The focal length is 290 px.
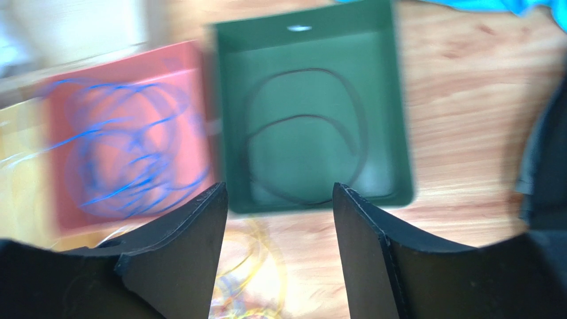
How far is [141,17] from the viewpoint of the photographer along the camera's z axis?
0.32m

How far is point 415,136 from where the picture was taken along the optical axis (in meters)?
0.31

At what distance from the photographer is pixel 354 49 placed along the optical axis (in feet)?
1.07

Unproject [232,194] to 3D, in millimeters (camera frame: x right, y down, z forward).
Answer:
(-51, 39, 308)

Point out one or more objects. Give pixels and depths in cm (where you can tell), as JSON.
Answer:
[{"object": "thin dark cable", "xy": [308, 116]}, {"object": "green tray", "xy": [398, 119], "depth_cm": 28.4}, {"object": "red tray", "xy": [186, 66], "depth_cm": 35.1}]

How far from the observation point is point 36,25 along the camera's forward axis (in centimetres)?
40.5

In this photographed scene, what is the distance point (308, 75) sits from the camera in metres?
0.34

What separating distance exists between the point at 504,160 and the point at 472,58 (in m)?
0.11

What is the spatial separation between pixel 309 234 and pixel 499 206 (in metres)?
0.20

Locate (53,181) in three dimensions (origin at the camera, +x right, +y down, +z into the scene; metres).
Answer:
(-0.257, 0.026, 0.321)

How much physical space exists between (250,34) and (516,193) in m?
0.33

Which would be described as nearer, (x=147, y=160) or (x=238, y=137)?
(x=238, y=137)

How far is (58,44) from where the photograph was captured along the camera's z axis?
396 millimetres

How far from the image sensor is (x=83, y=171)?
1.183 feet

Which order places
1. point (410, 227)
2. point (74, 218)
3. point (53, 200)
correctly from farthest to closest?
point (74, 218) > point (53, 200) > point (410, 227)

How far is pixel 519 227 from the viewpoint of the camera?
0.938ft

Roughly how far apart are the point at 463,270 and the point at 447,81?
1.052ft

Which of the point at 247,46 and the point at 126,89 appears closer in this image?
the point at 247,46
